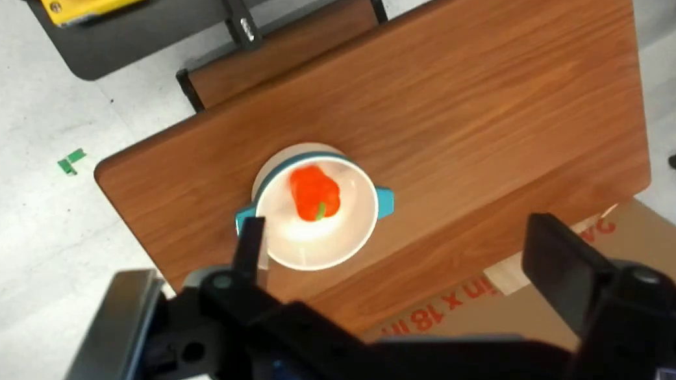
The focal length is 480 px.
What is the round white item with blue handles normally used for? It is normally used for cooking or holding food.
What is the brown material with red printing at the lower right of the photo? Cardboard
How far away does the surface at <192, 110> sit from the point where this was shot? 1.185m
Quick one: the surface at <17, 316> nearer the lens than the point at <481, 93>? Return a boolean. False
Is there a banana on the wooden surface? No, there is no banana on the wooden surface.
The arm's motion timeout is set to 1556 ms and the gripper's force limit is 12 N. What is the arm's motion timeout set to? The arm's motion timeout is set to 1556 ms.
